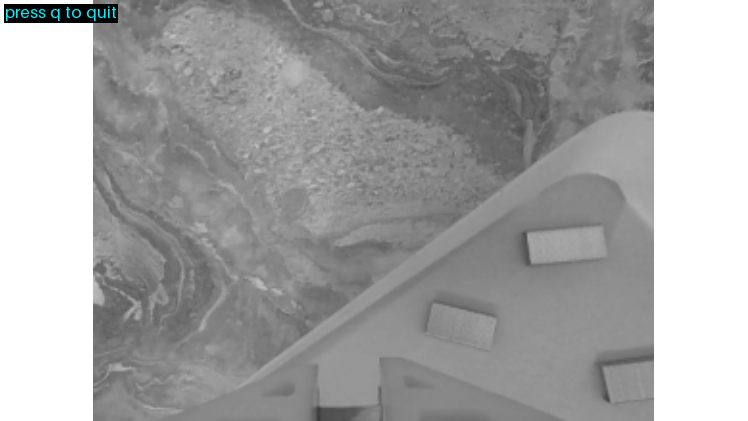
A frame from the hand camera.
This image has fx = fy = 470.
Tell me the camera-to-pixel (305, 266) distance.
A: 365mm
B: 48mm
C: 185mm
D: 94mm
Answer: C
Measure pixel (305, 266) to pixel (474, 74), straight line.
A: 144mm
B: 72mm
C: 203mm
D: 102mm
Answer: D
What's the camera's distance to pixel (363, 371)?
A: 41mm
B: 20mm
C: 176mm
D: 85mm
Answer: C
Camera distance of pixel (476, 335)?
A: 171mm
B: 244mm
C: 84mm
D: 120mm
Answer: A
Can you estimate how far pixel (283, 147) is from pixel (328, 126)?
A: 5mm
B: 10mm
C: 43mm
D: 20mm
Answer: D
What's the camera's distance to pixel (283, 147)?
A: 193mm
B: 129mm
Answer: A
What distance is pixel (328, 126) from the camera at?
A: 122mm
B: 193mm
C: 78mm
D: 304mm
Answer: B
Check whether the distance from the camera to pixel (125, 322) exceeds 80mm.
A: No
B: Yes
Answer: B
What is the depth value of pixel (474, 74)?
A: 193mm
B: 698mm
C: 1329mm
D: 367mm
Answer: A
